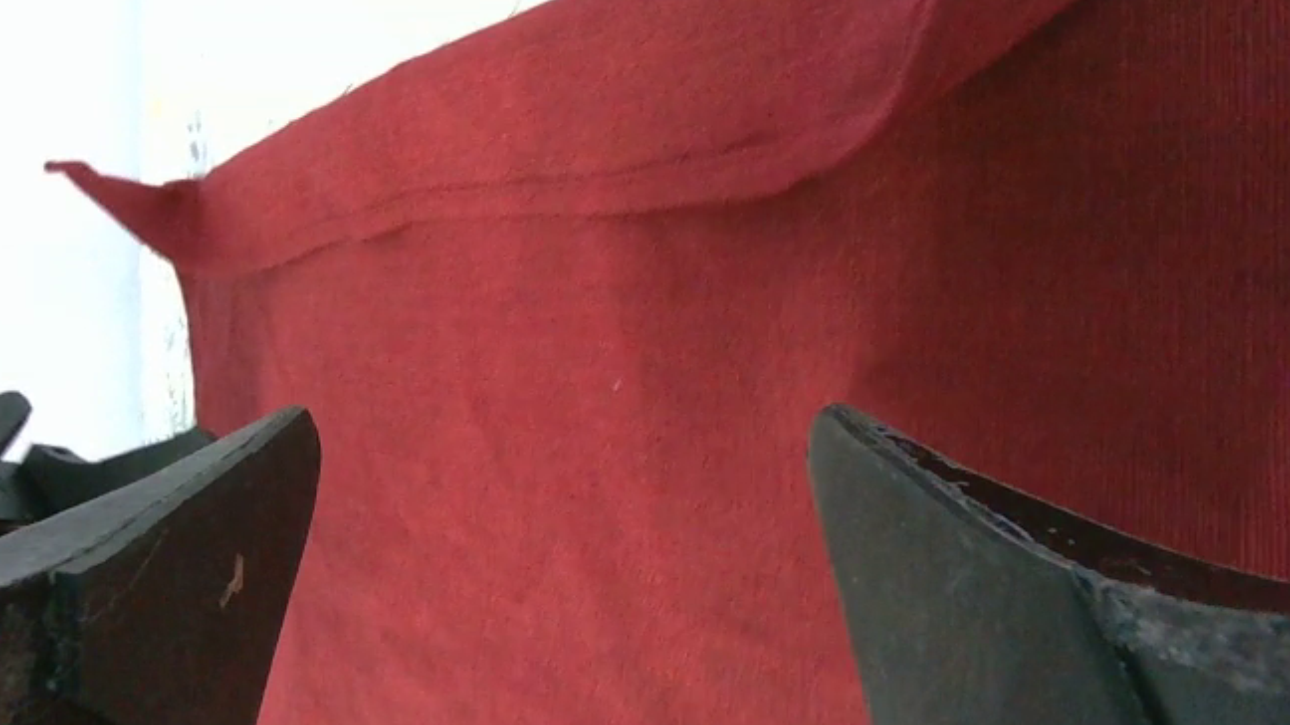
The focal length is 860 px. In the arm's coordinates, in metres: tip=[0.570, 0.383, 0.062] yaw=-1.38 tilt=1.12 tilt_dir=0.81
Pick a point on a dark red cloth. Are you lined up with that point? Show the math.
Dark red cloth: pixel (936, 160)
Where the gripper would land if lowered vertically: (733, 399)
Gap right in the image ≈ 0.043 m
Gap up in the image ≈ 0.045 m
Image right, in the arm's axes = (cos(yaw), sin(yaw)) = (cos(-1.38), sin(-1.38)) = (0.190, -0.982)
Image up, in the arm's axes = (-sin(yaw), cos(yaw)) = (0.982, 0.190)
Move = gap right × image right + gap up × image up = 0.043 × (0.190, -0.982) + 0.045 × (0.982, 0.190) = (0.052, -0.034) m
Goal = tip + move = (0.570, 0.383) + (0.052, -0.034) = (0.622, 0.349) m
Distance to move = √(0.052² + (-0.034)²) = 0.062 m
Lined up (within 0.02 m)? 0.062 ≥ 0.02, so no
